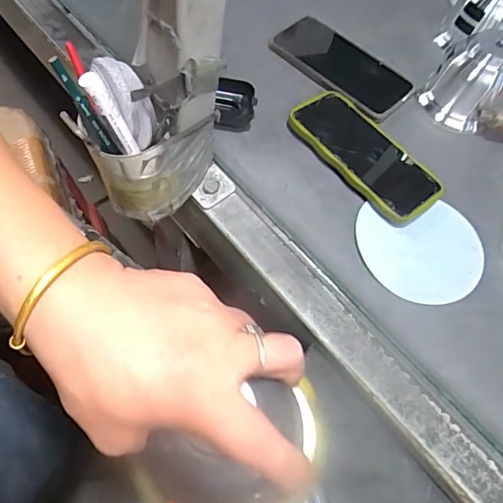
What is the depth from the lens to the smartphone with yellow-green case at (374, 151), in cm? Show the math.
Edge pixels: (307, 100), (425, 212)
Physical size across the view ≈ 16.5 cm
Size in the image = √((425 − 307)² + (212 − 100)²) = 163 px
Focal length ≈ 450 px
Distance = focal length × physical size ÷ size in the image = 450 × 16.5 ÷ 163 = 45.6 cm
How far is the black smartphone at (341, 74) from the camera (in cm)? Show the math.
Edge pixels: (285, 29), (400, 105)
Physical size across the view ≈ 16.0 cm
Size in the image = √((400 − 285)² + (105 − 29)²) = 138 px
Distance = focal length × physical size ÷ size in the image = 450 × 16.0 ÷ 138 = 52.2 cm
